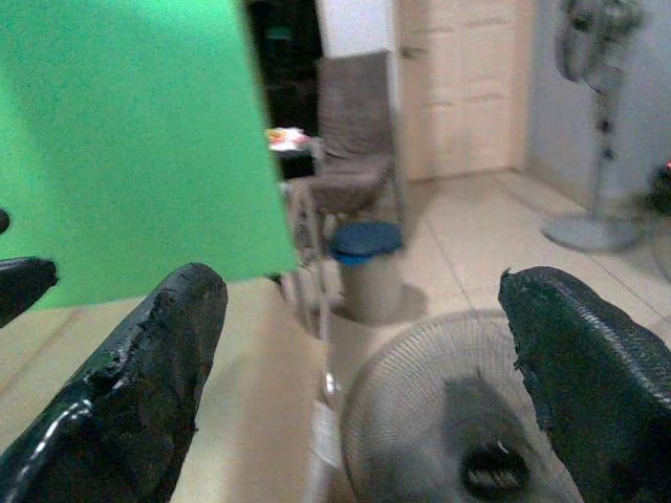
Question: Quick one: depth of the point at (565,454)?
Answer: Roughly 8.1 cm

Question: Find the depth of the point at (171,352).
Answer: Roughly 7.1 cm

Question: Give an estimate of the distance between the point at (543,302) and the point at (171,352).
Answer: Roughly 6.8 cm

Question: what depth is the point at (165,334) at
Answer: Roughly 7.1 cm

